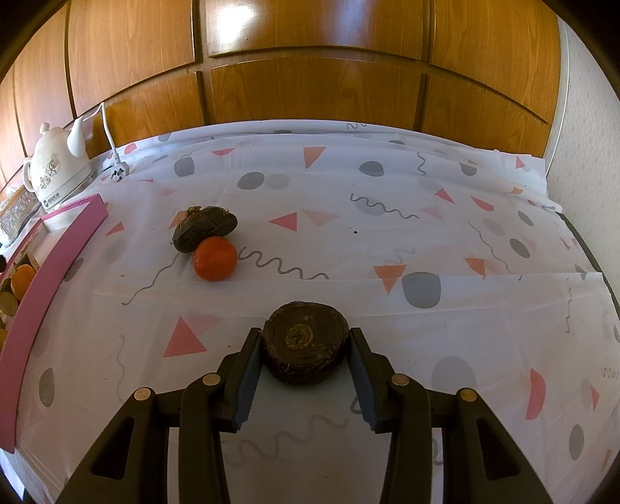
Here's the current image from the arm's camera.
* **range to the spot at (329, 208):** 0.209 meters.
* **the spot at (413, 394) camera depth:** 0.065 meters.
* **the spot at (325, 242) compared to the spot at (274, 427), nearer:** The spot at (274, 427).
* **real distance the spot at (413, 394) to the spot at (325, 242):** 0.131 meters.
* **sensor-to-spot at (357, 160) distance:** 0.252 meters.
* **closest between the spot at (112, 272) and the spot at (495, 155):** The spot at (112, 272).
